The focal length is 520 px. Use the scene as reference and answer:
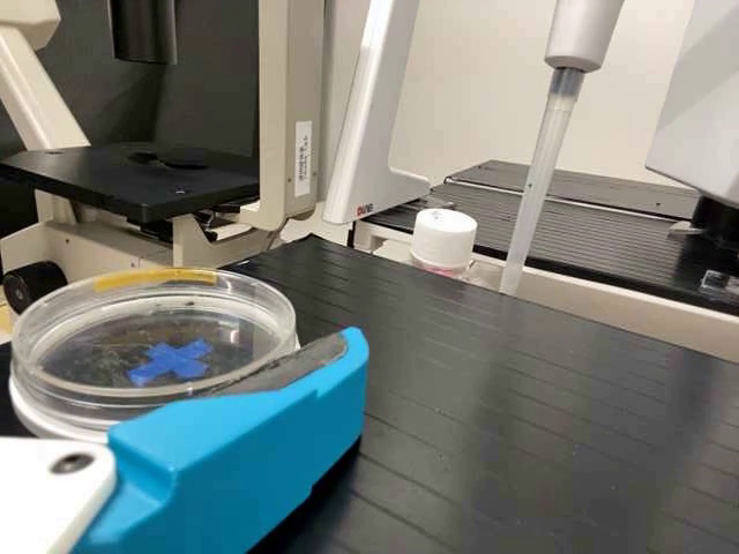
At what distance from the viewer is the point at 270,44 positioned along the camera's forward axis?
1.020 feet

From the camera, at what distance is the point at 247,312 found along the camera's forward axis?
20.3 cm

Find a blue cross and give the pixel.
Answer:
(169,361)

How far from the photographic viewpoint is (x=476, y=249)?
0.369 meters

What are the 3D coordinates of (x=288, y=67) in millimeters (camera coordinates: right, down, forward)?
(-49, -125, 313)

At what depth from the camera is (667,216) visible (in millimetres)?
526

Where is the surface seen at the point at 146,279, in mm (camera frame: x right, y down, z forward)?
(-87, 1, 205)

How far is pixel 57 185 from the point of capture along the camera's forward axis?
0.350m

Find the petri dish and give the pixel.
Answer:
(156, 335)

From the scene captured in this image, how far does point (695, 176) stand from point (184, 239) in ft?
1.262

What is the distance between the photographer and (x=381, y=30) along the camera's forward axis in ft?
1.123

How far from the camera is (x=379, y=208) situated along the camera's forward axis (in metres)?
0.405

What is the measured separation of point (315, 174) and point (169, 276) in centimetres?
17.9

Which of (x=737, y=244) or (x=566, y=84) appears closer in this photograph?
(x=566, y=84)

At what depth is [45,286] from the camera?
0.412 m

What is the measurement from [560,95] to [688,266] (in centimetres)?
16.8

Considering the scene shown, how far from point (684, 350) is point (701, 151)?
237mm
